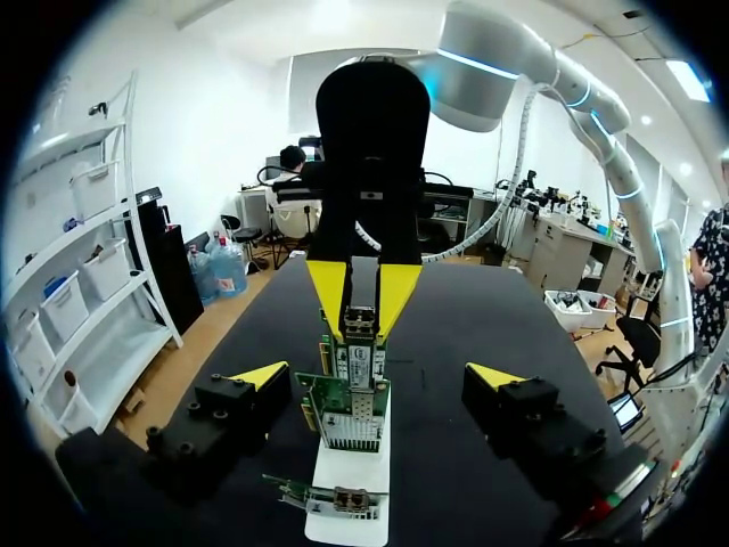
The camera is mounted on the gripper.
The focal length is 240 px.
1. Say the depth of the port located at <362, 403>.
0.15 m
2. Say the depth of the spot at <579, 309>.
1.39 m
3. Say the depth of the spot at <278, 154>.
2.74 m
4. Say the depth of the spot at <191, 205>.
1.69 m
